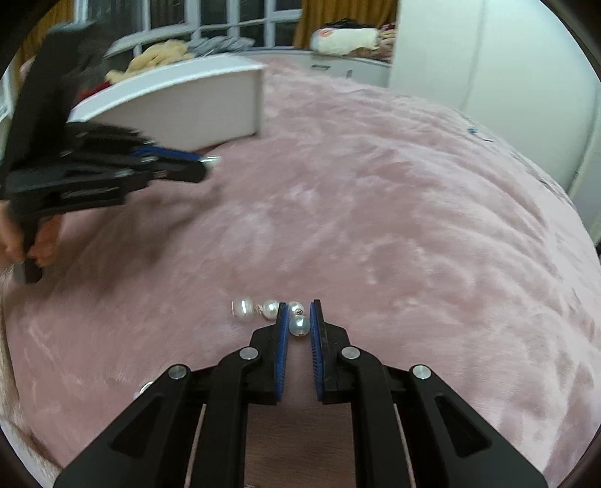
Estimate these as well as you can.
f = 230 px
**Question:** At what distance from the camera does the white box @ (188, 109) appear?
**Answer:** 19.8 cm.

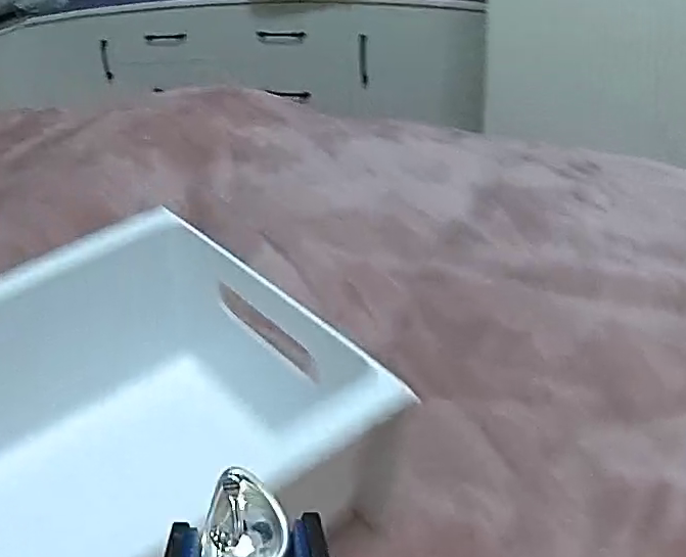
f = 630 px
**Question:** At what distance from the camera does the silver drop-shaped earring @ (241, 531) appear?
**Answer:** 11.4 cm.

